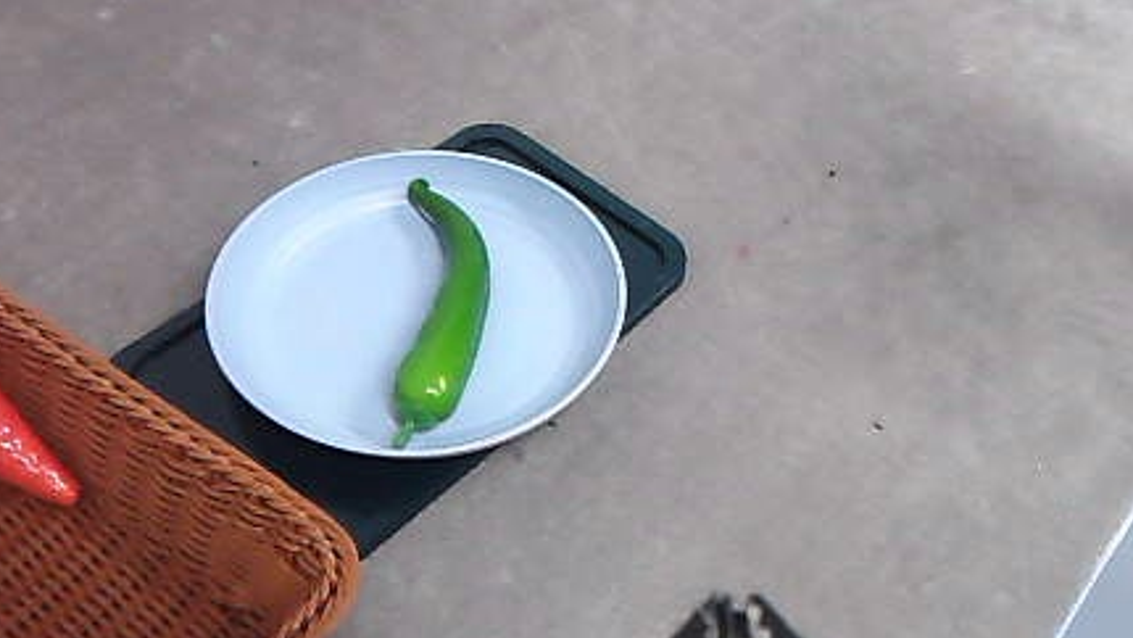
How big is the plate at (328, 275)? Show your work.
Real size ~ 20.3 cm
Edges: (206, 304), (623, 304)
Size in pixels = 623 - 206 = 417 px
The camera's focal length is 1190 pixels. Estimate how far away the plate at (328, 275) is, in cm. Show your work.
Depth = focal length * real size / size in pixels = 1190 * 20.3 / 417 = 57.9 cm
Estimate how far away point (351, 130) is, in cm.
69.6
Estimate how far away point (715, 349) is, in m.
0.631
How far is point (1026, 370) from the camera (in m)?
0.649
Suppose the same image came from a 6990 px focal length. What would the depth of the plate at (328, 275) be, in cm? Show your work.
Depth = focal length * real size / size in pixels = 6990 * 20.3 / 417 = 340.3 cm
